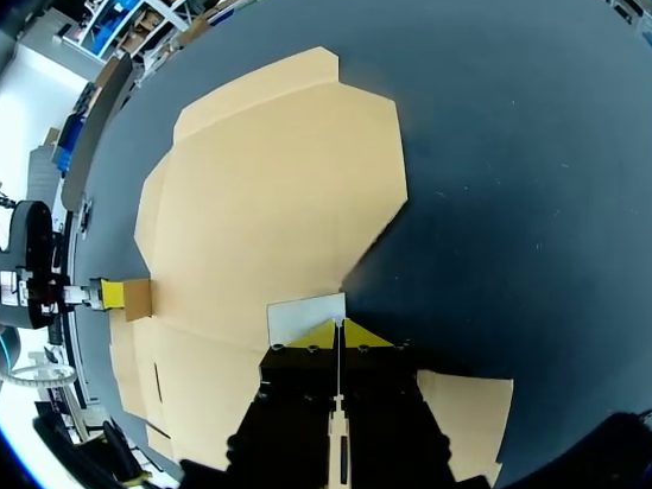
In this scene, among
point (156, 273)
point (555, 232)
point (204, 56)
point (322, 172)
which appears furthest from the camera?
point (204, 56)

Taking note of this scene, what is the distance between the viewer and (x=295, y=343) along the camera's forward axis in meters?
0.091

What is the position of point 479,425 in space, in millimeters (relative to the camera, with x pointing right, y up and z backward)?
(76, -95, -85)

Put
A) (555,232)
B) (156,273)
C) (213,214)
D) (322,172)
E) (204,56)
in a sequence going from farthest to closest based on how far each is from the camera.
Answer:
1. (204,56)
2. (156,273)
3. (213,214)
4. (322,172)
5. (555,232)

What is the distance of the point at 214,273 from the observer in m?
0.163

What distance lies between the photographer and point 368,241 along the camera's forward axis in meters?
0.125

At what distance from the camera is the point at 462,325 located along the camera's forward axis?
0.330 ft

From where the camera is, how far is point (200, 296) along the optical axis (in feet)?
0.547

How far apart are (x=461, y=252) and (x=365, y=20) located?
20.9 centimetres

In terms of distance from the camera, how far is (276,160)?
0.157 metres

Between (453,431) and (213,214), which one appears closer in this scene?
(453,431)

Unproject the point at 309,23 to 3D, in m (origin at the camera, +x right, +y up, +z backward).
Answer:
(-0.021, 0.223, -0.179)

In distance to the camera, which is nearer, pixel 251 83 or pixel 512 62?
pixel 512 62

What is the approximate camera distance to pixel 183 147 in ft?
0.691

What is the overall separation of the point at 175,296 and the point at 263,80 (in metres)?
0.200

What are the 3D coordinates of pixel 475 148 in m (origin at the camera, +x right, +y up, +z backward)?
(0.079, 0.050, -0.109)

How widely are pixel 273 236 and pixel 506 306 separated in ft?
0.435

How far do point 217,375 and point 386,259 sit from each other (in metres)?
0.143

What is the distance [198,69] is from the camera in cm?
24.7

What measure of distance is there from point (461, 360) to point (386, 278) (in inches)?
2.22

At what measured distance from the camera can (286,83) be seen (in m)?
0.168

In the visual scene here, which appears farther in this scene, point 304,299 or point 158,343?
point 158,343

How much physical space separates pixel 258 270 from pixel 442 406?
129mm
